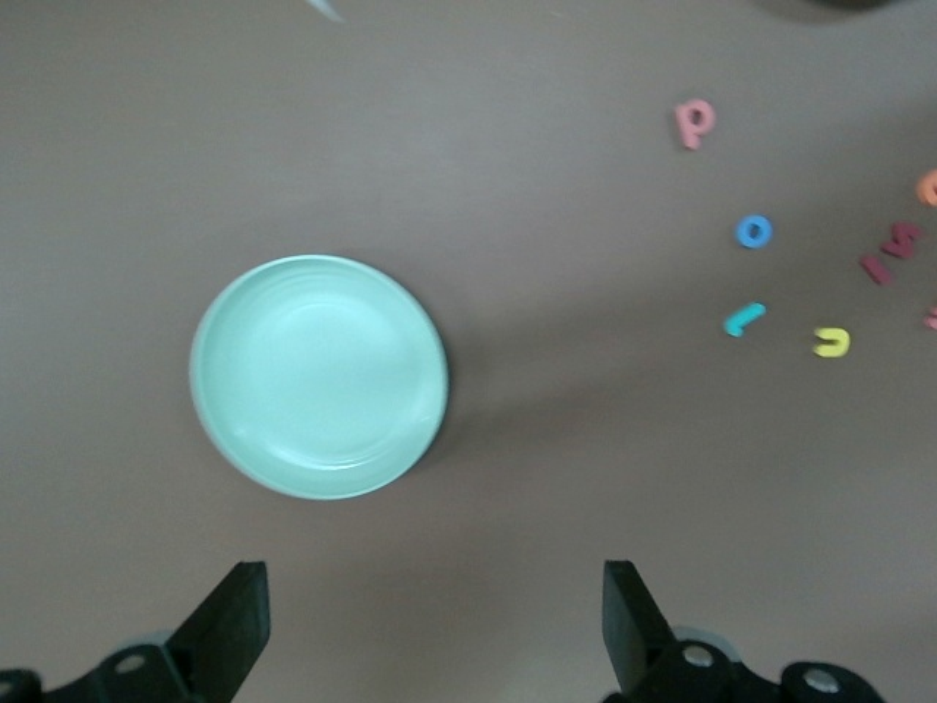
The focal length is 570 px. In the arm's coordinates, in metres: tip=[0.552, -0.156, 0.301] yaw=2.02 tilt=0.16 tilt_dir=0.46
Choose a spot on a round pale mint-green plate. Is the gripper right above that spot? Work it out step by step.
Round pale mint-green plate: at (319, 377)
Going straight down, the gripper lands at: (459, 343)
Offset right in the picture ≈ -0.115 m
Offset up in the picture ≈ -0.024 m
Picture right, in the arm's axes = (cos(yaw), sin(yaw)) = (cos(2.02), sin(2.02)) = (-0.434, 0.901)
Picture up, in the arm's axes = (-sin(yaw), cos(yaw)) = (-0.901, -0.434)
Move = offset right × picture right + offset up × picture up = -0.115 × (-0.434, 0.901) + (-0.024) × (-0.901, -0.434) = (0.072, -0.093) m
Goal = tip + move = (0.552, -0.156) + (0.072, -0.093) = (0.624, -0.249) m
Distance to move = √(0.072² + (-0.093)²) = 0.118 m
Lined up (within 0.02 m)? 0.118 ≥ 0.02, so no
